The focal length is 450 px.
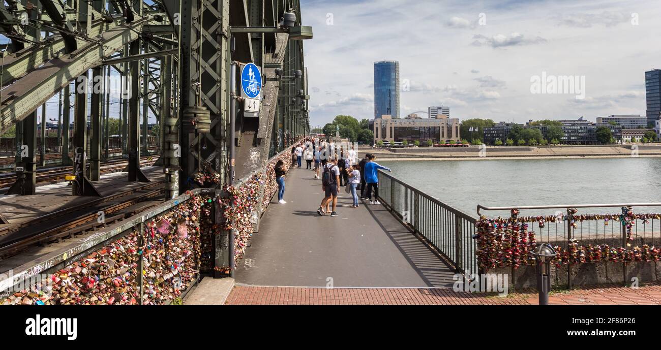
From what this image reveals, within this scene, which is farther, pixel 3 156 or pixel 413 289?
pixel 3 156

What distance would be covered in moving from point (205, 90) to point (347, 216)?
606 cm

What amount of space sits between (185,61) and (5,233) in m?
7.63

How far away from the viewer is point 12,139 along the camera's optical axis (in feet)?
154

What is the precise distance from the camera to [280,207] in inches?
520

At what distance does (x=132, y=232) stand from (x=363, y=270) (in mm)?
3987

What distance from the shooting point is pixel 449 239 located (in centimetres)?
785

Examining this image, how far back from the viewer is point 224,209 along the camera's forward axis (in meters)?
6.35

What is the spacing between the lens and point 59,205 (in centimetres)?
1491

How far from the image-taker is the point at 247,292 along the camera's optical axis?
6.09m

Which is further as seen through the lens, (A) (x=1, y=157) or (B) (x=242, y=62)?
(A) (x=1, y=157)

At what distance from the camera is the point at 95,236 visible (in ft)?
10.8

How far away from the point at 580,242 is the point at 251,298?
202 inches

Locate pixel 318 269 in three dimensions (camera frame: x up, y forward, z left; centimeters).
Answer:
(-149, 707, 19)

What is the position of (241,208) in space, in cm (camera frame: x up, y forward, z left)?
(-53, 705, 140)

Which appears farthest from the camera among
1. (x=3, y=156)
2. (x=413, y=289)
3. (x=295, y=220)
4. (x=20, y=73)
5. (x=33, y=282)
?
(x=3, y=156)

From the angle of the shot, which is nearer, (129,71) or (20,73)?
(20,73)

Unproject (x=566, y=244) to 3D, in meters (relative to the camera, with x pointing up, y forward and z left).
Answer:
(-1.08, 7.00, -3.67)

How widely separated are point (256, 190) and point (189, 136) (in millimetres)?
2668

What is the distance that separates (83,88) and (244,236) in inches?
567

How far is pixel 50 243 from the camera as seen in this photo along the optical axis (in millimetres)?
10008

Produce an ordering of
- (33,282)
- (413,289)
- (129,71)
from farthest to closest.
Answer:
(129,71) > (413,289) > (33,282)

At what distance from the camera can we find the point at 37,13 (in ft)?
57.8
